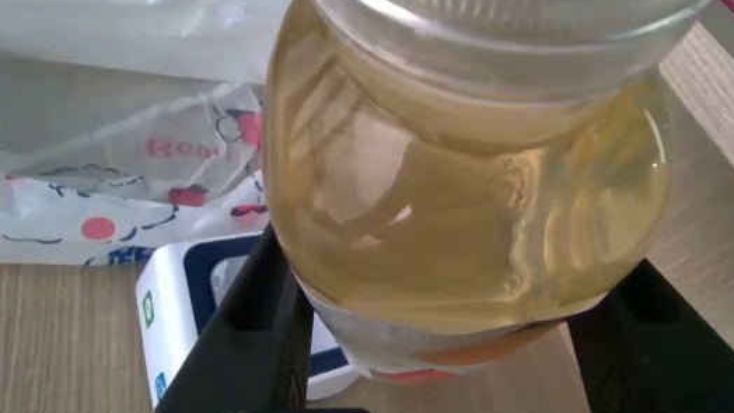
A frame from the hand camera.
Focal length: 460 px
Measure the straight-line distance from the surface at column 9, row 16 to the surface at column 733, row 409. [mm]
410 mm
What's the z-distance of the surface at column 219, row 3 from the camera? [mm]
360 mm
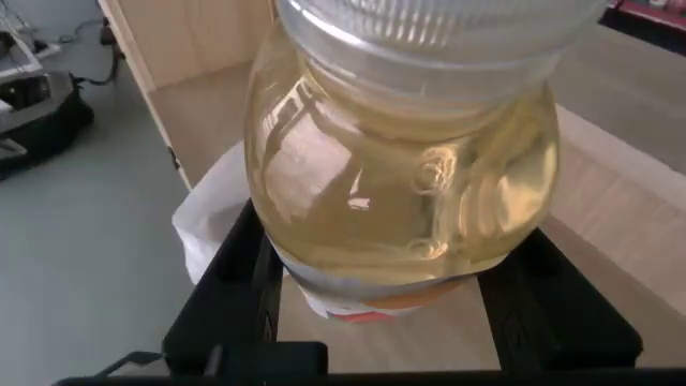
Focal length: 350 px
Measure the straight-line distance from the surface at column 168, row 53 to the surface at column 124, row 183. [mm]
1128 mm
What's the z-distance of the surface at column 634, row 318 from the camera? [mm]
427 mm
